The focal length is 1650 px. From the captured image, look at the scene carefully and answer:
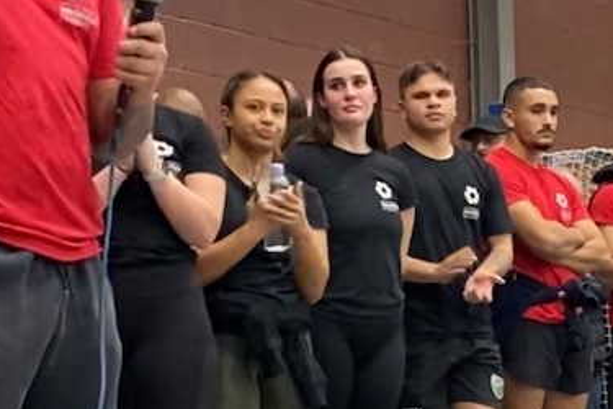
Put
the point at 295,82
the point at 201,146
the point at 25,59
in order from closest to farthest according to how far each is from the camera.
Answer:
the point at 25,59 < the point at 201,146 < the point at 295,82

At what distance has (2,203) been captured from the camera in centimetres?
197

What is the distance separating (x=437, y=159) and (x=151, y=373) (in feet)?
4.70

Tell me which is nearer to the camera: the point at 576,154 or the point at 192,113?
the point at 192,113

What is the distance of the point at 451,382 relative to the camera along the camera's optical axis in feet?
14.8

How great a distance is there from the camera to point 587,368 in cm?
496

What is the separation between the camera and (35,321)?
1961 millimetres

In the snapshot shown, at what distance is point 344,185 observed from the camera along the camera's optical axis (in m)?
4.25

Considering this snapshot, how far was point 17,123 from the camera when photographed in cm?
198

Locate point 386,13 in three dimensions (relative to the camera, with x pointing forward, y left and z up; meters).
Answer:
(6.43, -0.31, 0.75)

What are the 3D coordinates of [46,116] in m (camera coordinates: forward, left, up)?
(2.02, 0.31, 0.11)

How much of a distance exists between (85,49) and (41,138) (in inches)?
6.8

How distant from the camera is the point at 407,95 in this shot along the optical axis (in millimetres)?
4593

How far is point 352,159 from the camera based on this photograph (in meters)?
4.30

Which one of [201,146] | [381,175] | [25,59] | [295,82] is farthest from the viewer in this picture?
[295,82]

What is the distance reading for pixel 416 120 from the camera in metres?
4.58

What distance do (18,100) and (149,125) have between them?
0.93 feet

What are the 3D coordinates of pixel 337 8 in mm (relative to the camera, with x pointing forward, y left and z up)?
(6162, -116, 731)

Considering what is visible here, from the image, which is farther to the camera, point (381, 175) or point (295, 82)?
point (295, 82)

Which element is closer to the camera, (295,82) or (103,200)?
(103,200)

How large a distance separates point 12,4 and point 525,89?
10.3 ft

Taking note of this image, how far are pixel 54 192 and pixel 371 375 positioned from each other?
225 centimetres

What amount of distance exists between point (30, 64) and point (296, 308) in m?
2.03
